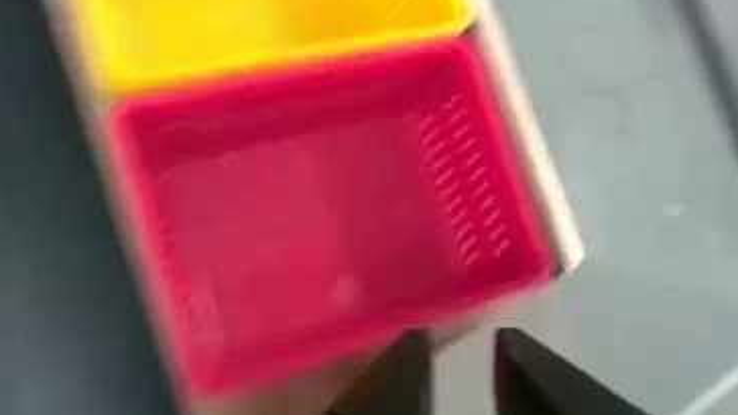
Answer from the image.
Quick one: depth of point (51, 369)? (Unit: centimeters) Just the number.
32.2
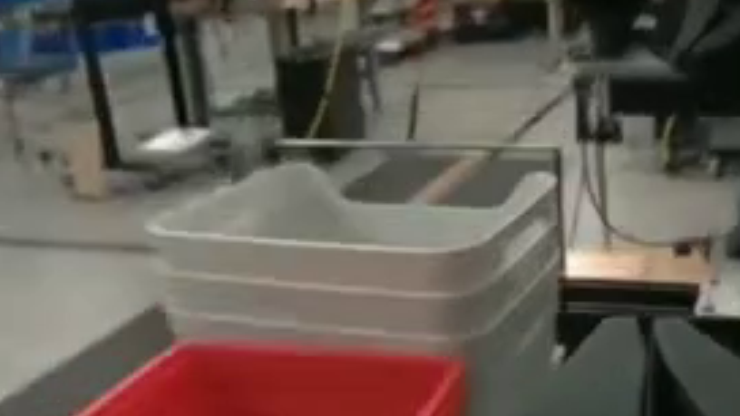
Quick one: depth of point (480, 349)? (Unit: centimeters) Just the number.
46.1
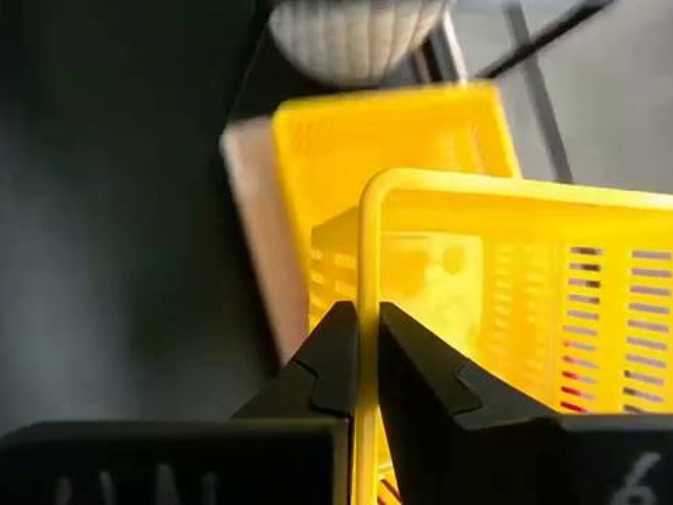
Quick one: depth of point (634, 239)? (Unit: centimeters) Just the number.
17.0
